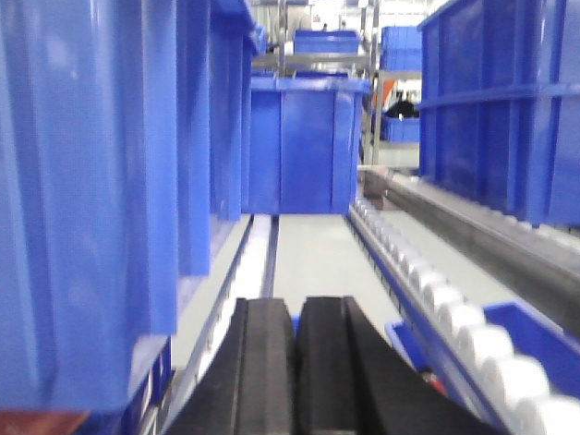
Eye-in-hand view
Input: Next: point [478, 157] or point [476, 318], which is closer to the camera?
A) point [478, 157]
B) point [476, 318]
Output: B
Input: Is point [283, 220] in excess of 50 centimetres from the lens?
A) Yes
B) No
Output: A
Input: Is point [55, 62] or is point [565, 89] the farther one from the camera?
A) point [565, 89]
B) point [55, 62]
Output: A
